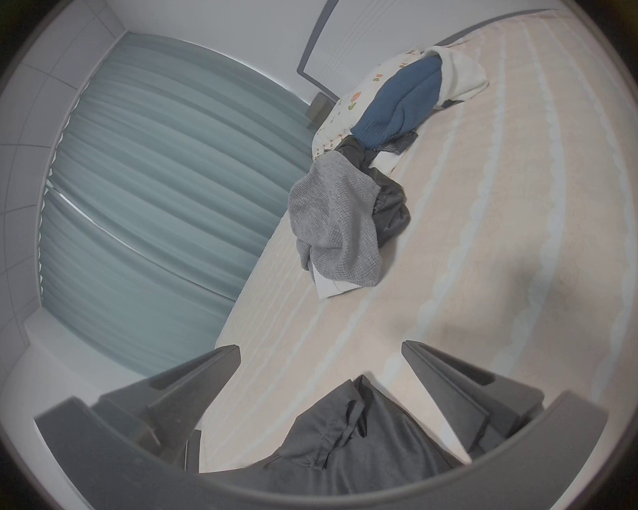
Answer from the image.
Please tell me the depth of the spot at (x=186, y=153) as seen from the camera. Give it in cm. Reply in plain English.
Approximately 101 cm.
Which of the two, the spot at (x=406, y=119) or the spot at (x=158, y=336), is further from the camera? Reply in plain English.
The spot at (x=158, y=336) is deeper.
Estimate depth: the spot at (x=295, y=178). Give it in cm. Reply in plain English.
Estimated at 133 cm.
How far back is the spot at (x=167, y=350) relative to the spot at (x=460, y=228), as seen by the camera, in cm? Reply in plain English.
I'd say 119 cm.
